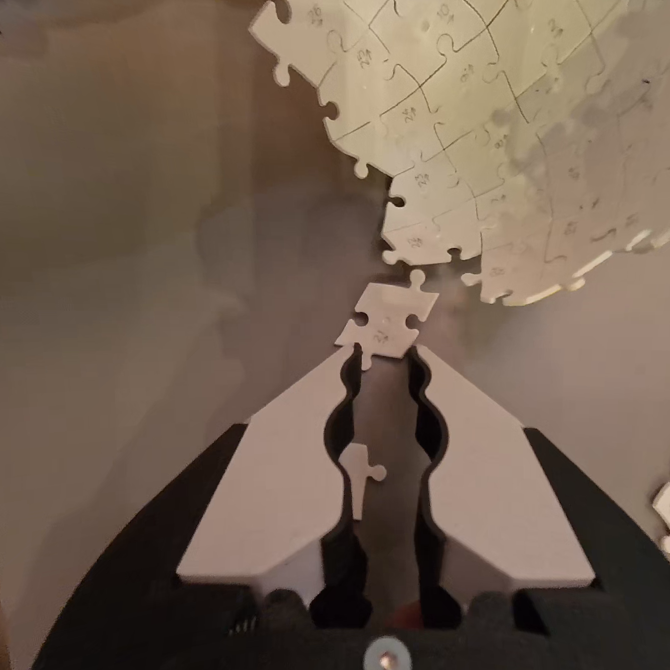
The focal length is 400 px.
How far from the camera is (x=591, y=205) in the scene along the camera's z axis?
0.123 metres

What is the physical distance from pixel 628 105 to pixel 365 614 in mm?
183

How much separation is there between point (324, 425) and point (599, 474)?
11.0 cm

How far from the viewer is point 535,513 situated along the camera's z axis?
6.6 cm

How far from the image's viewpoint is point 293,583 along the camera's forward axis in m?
0.063

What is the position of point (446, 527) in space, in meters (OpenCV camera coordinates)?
(0.020, 0.034, 0.065)

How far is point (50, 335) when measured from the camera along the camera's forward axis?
0.173 metres

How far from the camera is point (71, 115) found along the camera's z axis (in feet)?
0.654

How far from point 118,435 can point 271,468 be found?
0.336ft

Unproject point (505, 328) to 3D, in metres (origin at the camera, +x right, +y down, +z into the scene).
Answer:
(0.067, -0.001, 0.150)

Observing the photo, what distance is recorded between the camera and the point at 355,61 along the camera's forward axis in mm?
153

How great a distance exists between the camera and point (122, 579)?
6.2cm

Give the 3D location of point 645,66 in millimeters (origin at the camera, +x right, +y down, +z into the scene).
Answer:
(89, -75, 115)

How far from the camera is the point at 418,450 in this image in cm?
14.2

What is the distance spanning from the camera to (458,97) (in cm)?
15.6
